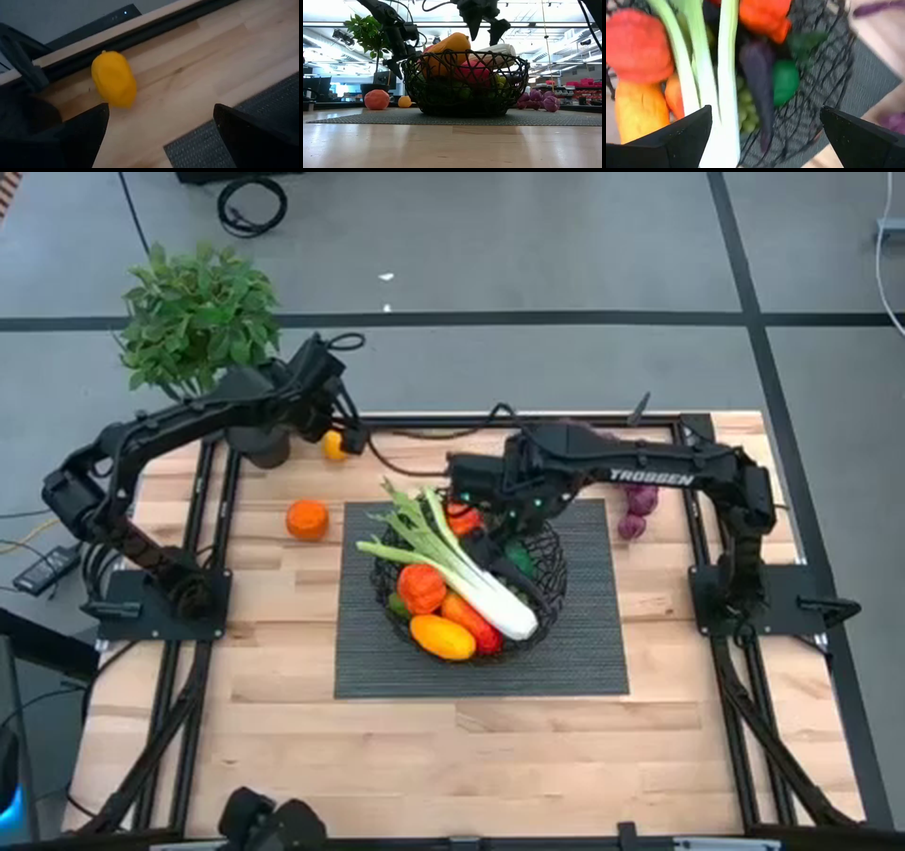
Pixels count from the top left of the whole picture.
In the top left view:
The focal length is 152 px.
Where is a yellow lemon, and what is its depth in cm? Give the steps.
Location: (114, 85)
Opposite edges: (102, 51), (126, 107)
Size in pixels = sqrt((126 - 102)**2 + (107 - 51)**2) = 61 px
True size ~ 7.9 cm
Distance = focal length * true size / size in pixels = 152 * 7.9 / 61 = 19.7 cm
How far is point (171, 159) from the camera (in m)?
0.229
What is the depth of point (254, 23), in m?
0.262
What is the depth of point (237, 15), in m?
0.259
